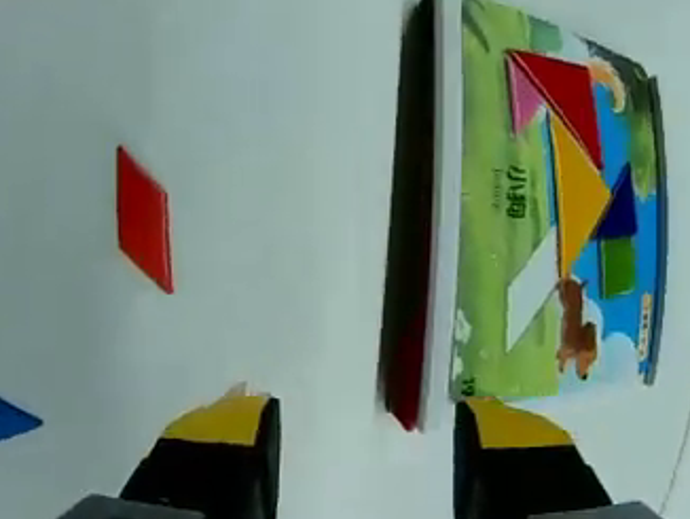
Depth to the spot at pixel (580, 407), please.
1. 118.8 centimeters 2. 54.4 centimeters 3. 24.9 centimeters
3.
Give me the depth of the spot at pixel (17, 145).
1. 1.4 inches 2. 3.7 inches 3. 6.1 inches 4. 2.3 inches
3.
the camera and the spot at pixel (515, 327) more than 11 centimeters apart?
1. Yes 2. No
1.
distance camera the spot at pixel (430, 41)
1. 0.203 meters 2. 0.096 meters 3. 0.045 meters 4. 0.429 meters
1.
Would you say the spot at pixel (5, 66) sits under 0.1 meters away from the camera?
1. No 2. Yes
1.
